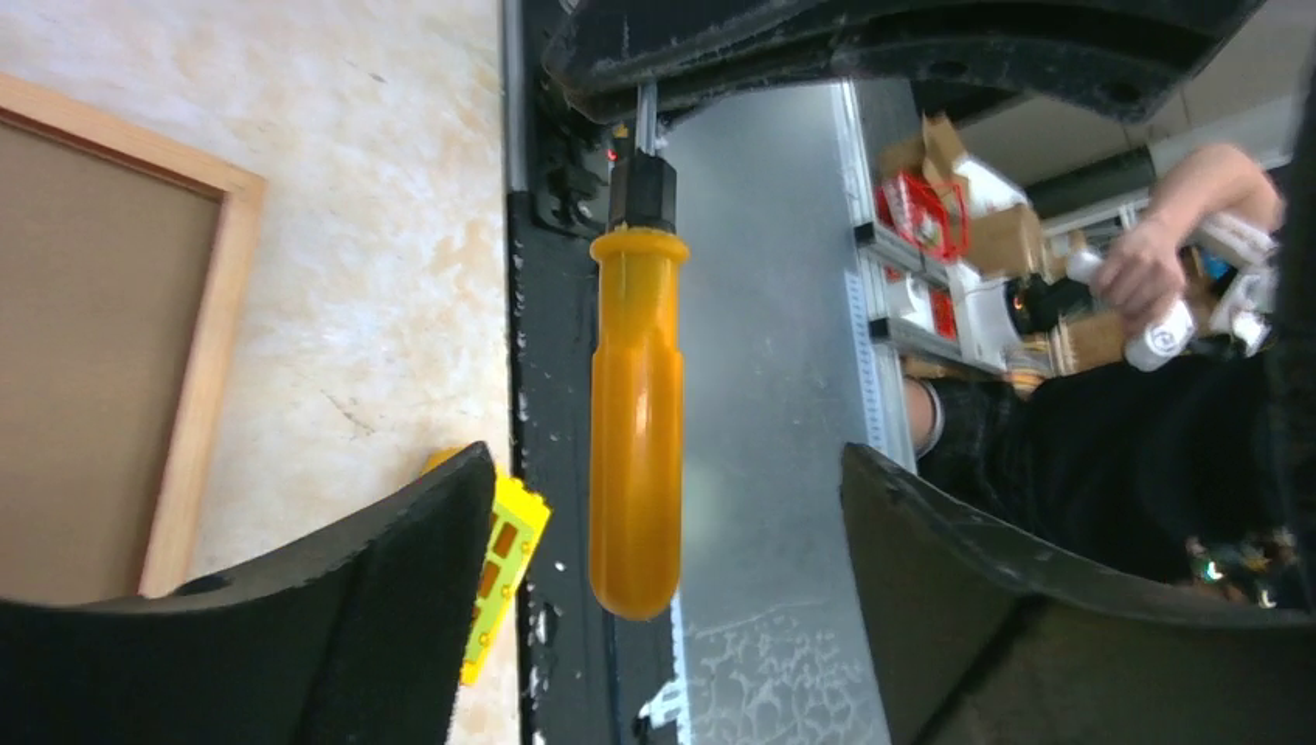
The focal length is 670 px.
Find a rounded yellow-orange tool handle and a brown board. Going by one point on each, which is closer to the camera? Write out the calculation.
Rounded yellow-orange tool handle: pixel (641, 255), depth ≈ 12.5 cm
Brown board: pixel (117, 252), depth ≈ 26.5 cm
Depths: 12.5 < 26.5
Answer: rounded yellow-orange tool handle
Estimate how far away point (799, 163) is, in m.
0.776
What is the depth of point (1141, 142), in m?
3.985
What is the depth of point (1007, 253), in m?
2.978
